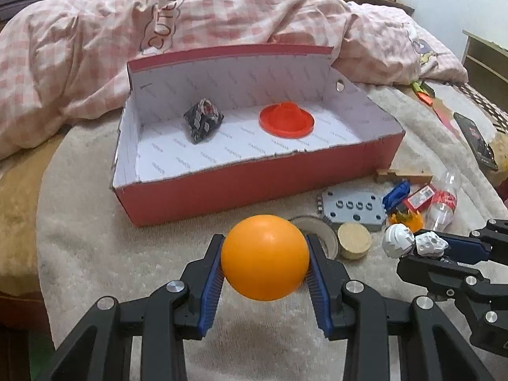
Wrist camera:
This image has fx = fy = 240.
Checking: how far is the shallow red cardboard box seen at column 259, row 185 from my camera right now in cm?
20.0
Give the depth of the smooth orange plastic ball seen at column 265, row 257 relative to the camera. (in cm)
9.1
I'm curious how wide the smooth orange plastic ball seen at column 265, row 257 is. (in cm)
3.8
